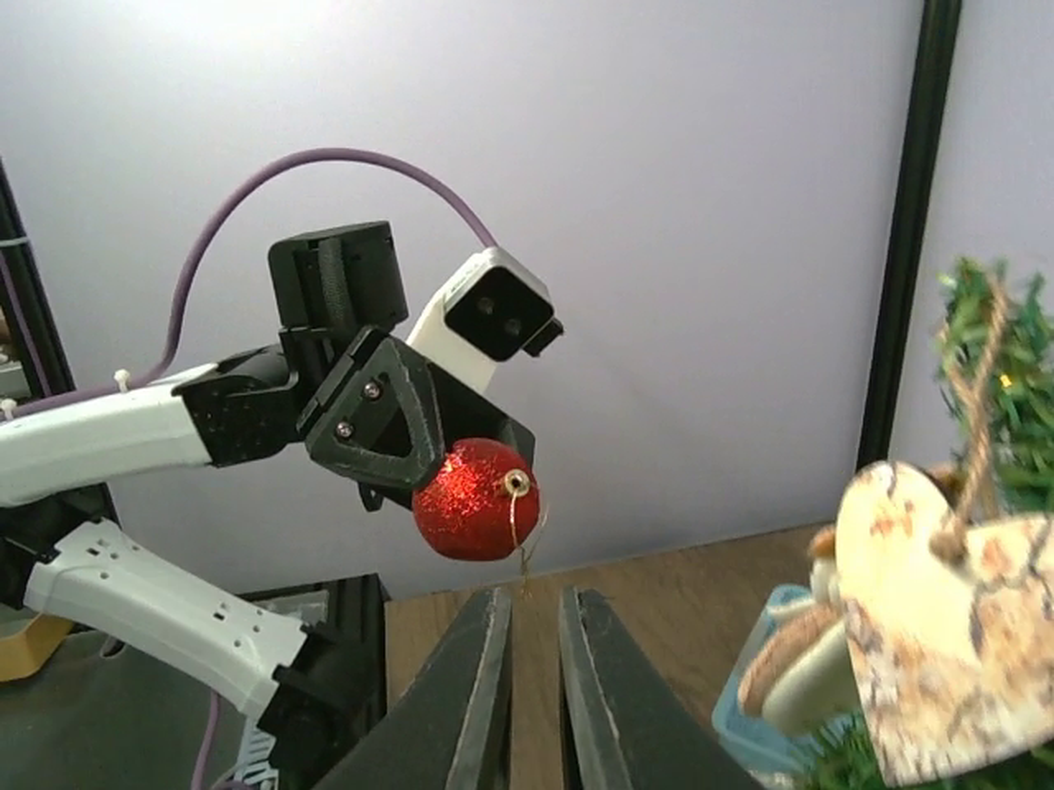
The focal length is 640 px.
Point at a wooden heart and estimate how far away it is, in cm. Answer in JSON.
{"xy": [949, 642], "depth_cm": 15.1}
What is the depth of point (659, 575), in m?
0.810
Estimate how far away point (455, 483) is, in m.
0.234
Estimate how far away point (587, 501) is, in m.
0.880
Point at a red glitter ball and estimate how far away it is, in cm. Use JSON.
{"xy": [463, 511], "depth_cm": 23.1}
